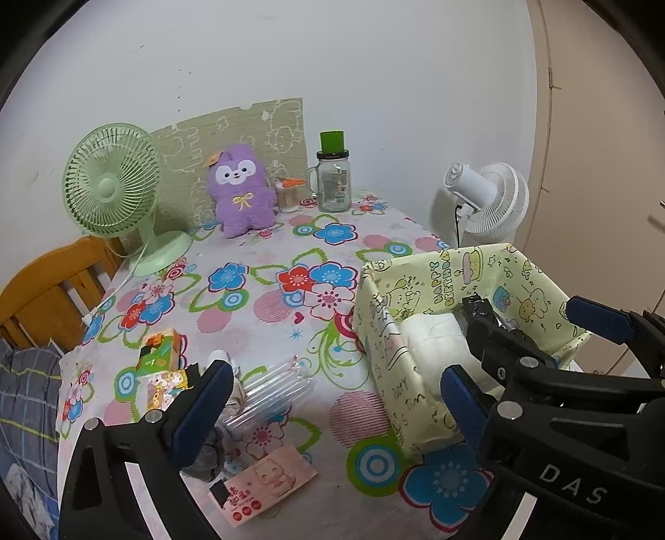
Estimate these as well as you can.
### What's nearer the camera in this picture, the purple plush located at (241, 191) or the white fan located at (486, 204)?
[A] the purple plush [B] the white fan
[A]

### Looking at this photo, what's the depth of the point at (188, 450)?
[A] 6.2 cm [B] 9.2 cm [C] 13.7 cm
[A]

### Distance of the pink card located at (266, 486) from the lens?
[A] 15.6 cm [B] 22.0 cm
[A]

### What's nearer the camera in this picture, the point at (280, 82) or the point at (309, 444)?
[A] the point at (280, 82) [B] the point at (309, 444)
[B]

